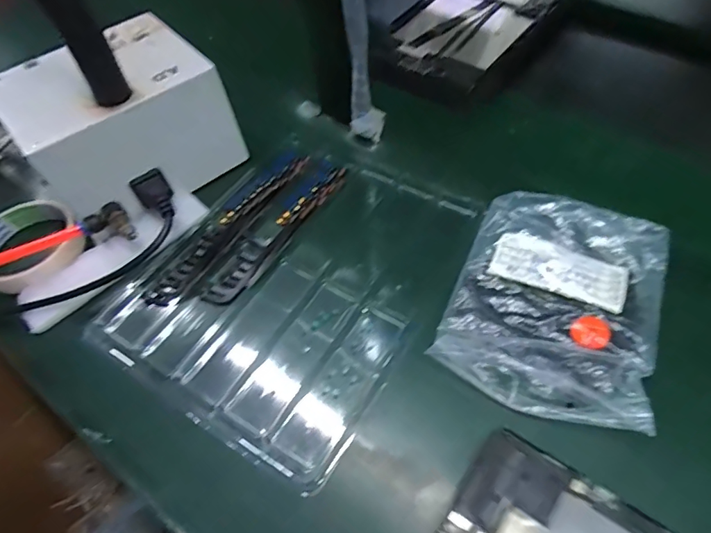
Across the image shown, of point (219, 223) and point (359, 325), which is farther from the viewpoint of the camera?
point (219, 223)

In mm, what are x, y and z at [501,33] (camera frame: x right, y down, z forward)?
(167, -265, 526)

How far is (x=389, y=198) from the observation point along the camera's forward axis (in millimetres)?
430

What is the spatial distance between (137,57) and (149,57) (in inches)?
0.54

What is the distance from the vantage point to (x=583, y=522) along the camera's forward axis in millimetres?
237

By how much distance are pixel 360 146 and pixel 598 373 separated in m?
0.30

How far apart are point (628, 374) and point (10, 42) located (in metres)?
0.99

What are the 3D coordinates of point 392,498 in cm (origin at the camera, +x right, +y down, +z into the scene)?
(2.4, 14.5, 29.3)

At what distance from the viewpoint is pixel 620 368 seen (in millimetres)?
304

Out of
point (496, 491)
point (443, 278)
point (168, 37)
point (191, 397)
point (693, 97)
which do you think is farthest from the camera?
point (693, 97)

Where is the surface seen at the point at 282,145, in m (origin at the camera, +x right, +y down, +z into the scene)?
(-0.072, -0.121, 0.474)

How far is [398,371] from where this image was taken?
0.34 meters

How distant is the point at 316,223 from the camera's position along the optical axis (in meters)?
0.42

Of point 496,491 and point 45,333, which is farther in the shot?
point 45,333

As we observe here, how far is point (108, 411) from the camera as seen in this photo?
340mm

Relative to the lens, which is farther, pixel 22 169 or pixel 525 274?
pixel 22 169

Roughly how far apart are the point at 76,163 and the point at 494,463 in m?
0.36

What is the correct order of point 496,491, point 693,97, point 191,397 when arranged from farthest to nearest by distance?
point 693,97 → point 191,397 → point 496,491

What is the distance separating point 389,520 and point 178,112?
345mm

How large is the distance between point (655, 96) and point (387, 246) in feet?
1.17

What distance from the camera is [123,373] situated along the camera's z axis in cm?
34.8

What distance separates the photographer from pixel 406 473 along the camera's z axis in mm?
302

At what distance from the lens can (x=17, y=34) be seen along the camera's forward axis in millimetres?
796
